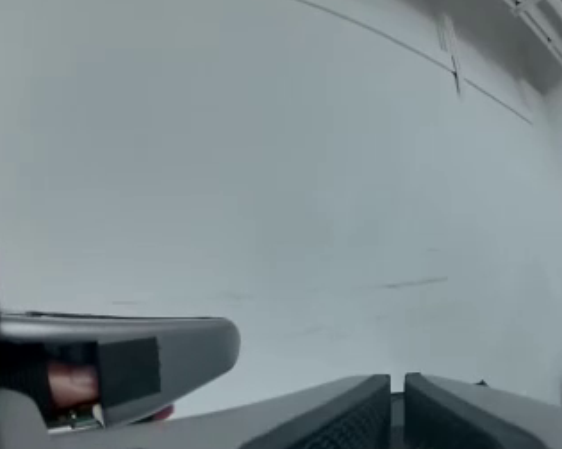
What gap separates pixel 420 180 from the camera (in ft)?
2.833

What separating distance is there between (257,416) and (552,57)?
3.073 meters

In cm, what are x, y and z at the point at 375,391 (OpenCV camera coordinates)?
(3.0, 6.2, 8.5)

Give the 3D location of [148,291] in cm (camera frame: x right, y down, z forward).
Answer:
(-29.2, 13.7, 60.4)

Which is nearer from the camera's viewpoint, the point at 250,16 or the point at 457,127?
the point at 250,16

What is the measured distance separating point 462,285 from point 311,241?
24.48 inches

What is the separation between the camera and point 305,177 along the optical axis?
75.0cm

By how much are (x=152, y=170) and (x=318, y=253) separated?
0.449m

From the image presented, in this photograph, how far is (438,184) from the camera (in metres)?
0.886

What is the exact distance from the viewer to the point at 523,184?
1.091 m

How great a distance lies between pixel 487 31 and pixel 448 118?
1327 millimetres

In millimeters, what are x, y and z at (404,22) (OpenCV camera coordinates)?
(498, -1002, 1053)

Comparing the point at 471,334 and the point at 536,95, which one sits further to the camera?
the point at 536,95

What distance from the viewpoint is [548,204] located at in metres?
1.163

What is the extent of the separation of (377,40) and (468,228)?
877 mm

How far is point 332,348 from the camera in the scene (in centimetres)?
66.7

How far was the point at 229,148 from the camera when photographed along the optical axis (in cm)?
71.4

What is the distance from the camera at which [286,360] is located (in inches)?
24.98

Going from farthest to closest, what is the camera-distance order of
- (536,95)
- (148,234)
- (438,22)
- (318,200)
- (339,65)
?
(536,95), (438,22), (339,65), (318,200), (148,234)

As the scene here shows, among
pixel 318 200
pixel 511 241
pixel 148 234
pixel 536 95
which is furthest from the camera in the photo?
pixel 536 95

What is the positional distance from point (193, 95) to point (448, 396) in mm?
813

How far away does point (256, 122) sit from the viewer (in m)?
0.747

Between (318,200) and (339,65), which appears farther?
(339,65)
